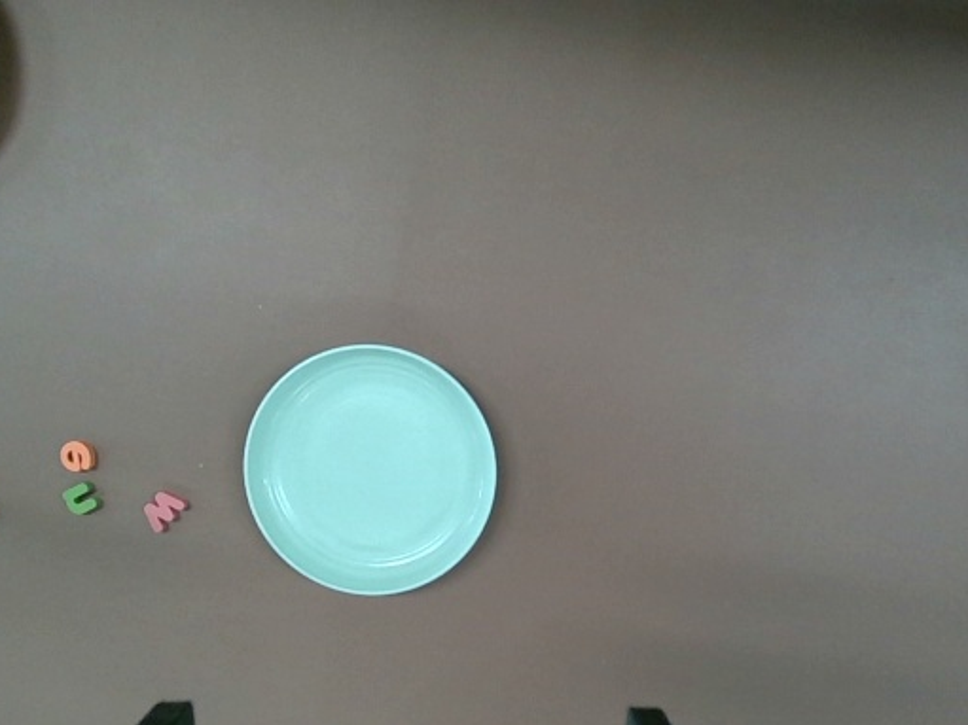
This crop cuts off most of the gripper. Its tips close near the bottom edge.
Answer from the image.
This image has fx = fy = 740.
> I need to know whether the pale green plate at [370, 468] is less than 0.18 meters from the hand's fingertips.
No.
